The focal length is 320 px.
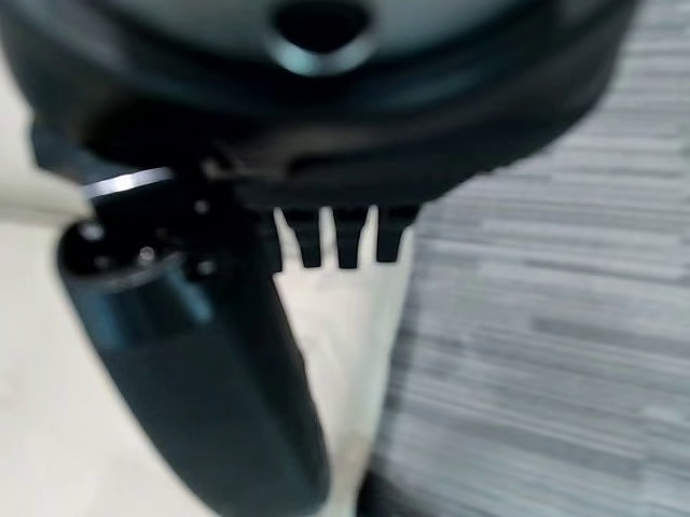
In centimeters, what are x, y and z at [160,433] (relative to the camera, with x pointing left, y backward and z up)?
(4.3, -7.6, -3.8)

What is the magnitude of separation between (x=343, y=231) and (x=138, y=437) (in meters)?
0.256

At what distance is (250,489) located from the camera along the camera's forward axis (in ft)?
0.303

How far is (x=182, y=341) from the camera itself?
67mm

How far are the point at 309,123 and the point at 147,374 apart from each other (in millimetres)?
60

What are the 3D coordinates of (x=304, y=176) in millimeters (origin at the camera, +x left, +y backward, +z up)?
(8, -65, 18)

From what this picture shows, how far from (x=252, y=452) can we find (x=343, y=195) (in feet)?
0.232

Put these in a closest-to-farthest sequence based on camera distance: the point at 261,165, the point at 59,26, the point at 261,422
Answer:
the point at 59,26
the point at 261,165
the point at 261,422

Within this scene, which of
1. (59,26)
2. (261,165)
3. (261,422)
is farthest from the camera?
(261,422)

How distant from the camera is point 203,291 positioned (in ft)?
0.217

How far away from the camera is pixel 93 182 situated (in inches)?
2.34

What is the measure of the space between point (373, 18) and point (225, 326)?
60 mm

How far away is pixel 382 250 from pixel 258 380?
65 mm

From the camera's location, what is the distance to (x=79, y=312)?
6.3 centimetres

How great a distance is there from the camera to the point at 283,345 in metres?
0.083

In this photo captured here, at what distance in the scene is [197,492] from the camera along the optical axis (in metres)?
0.089

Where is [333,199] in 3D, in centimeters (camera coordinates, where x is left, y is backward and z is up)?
(0.2, -7.4, 1.6)

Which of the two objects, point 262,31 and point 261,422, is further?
point 261,422

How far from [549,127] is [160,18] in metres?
0.063

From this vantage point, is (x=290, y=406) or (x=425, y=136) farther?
(x=290, y=406)

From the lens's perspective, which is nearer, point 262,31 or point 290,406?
point 262,31

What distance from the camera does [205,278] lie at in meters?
0.067

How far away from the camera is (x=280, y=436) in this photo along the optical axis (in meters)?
0.088
